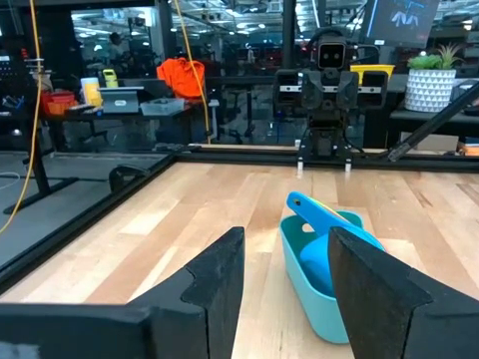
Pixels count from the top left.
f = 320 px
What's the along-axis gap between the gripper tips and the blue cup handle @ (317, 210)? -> I'd say 221 mm.
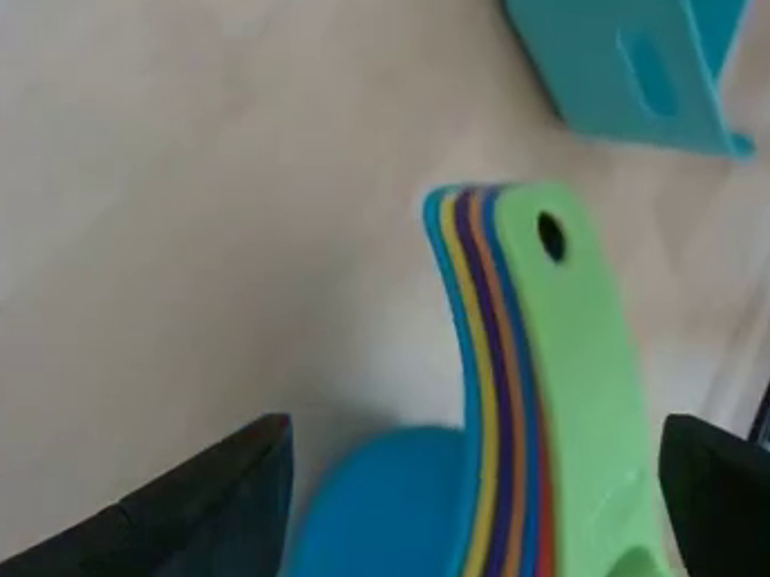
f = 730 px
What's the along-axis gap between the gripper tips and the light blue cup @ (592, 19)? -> I'd say 123 mm.
